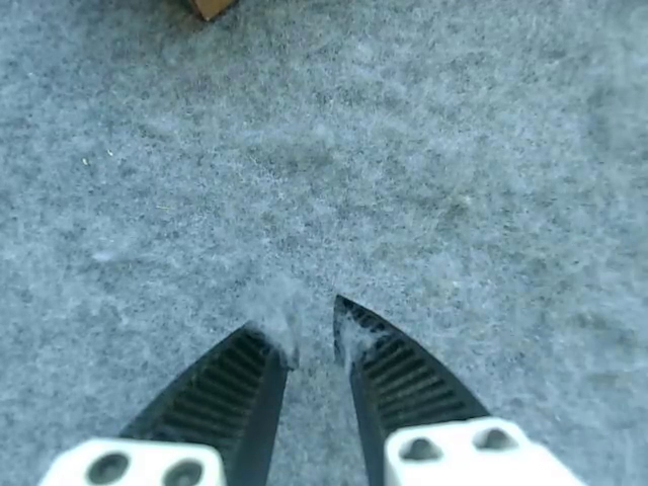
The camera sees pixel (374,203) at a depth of 136 mm.
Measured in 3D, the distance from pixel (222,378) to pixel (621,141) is 125 mm.
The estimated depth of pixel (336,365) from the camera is 133 mm.
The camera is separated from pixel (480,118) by 135 mm.
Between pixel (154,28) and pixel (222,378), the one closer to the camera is pixel (222,378).
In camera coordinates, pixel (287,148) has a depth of 140 mm.
